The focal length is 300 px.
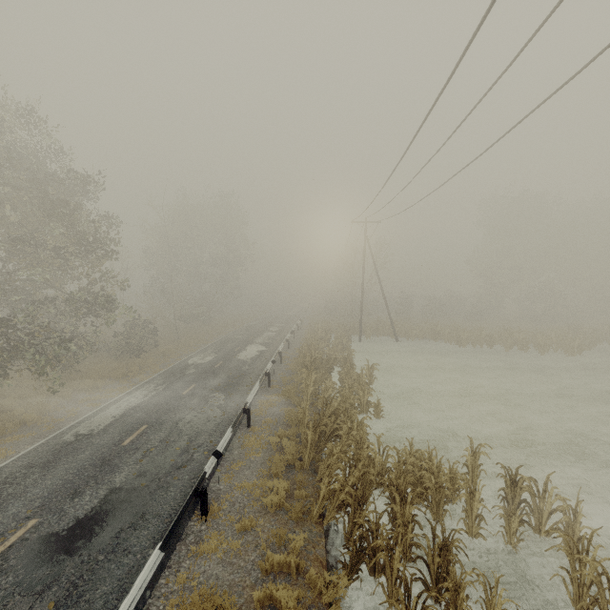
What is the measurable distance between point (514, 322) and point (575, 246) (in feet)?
38.1

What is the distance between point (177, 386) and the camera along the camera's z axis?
1770cm

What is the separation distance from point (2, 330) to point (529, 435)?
23.5 meters

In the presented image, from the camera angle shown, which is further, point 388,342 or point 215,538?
point 388,342

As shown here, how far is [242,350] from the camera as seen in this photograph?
26.7 meters

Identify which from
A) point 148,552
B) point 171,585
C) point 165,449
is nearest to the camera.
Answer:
point 171,585

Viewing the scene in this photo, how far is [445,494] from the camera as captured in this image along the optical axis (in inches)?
313

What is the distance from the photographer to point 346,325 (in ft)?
114

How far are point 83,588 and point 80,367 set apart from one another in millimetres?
19942

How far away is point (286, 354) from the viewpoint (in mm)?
26078

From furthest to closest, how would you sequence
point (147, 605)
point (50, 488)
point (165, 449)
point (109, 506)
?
point (165, 449), point (50, 488), point (109, 506), point (147, 605)

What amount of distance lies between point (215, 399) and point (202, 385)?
2.60 meters

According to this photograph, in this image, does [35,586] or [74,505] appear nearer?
[35,586]

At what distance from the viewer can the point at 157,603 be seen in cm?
595

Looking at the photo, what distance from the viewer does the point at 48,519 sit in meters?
7.81

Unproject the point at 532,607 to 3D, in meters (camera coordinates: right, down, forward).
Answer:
(4.62, 6.15, 6.20)

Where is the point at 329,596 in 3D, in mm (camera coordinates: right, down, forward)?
(482, 5773, 6047)

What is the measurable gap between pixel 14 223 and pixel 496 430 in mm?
25554

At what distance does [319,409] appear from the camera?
50.2 ft

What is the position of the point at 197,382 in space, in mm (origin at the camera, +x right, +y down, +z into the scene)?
(-6422, 4652, 18266)

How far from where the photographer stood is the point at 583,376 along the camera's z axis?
19.7 meters

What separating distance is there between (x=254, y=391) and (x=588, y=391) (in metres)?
18.9
